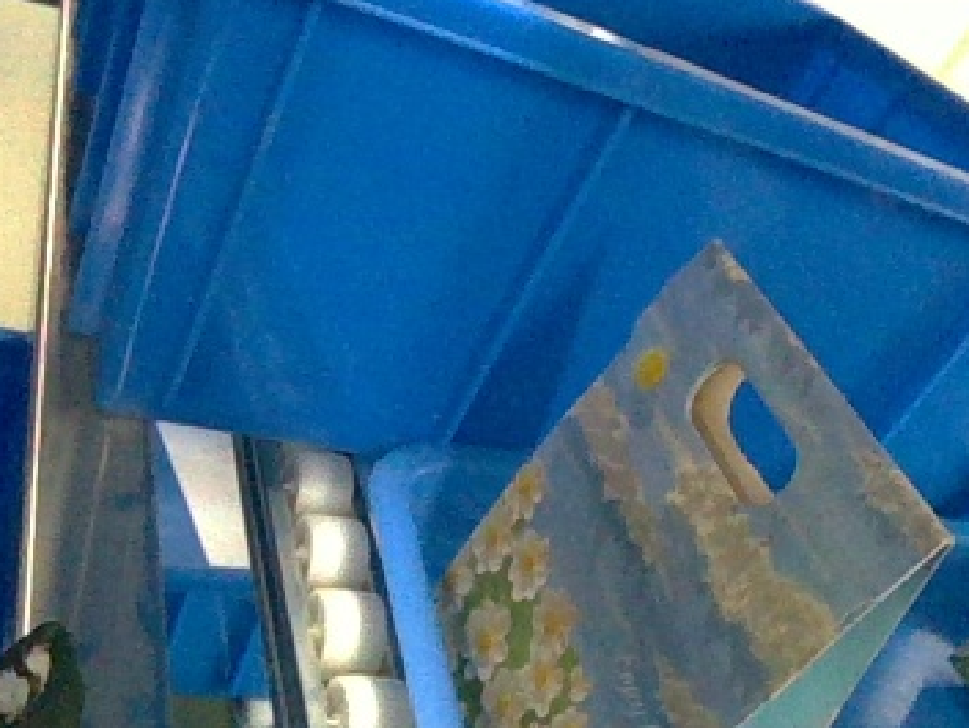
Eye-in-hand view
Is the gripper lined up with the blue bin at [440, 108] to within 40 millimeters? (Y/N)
Y
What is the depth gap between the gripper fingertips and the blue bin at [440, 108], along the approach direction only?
9.5 inches
